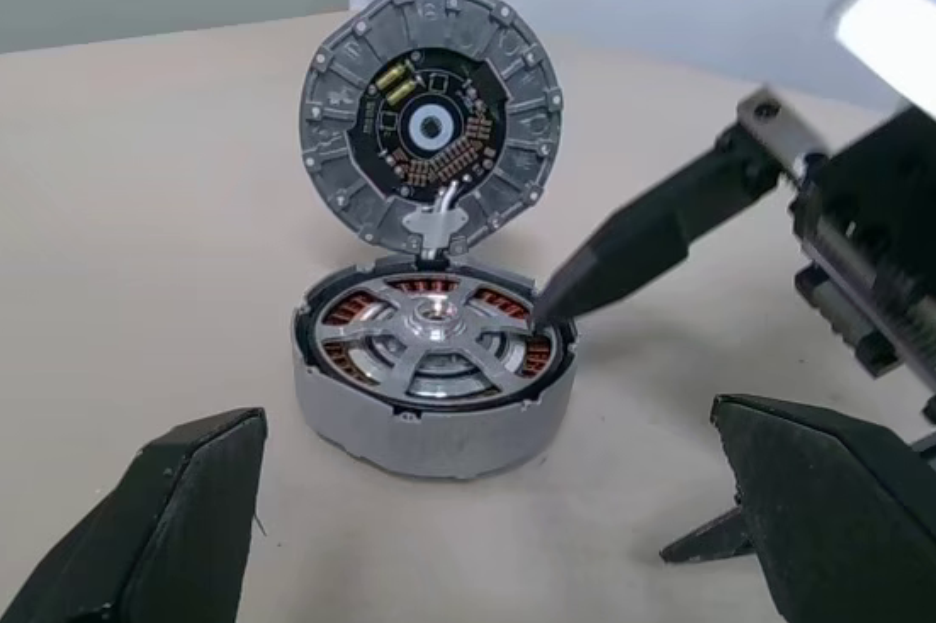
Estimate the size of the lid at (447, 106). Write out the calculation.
True span ~ 8.5 cm
Opposite edges: (321, 195), (537, 43)
Span in the image = sqrt((537 - 321)**2 + (195 - 43)**2) = 264 px
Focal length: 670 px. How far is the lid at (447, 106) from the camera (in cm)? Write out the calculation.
Depth = focal length * true span / span in the image = 670 * 8.5 / 264 = 21.6 cm
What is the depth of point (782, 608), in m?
0.086
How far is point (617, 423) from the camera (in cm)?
21.0
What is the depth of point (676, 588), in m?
0.161
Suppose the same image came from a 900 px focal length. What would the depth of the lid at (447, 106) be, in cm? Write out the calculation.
Depth = focal length * true span / span in the image = 900 * 8.5 / 264 = 29.0 cm
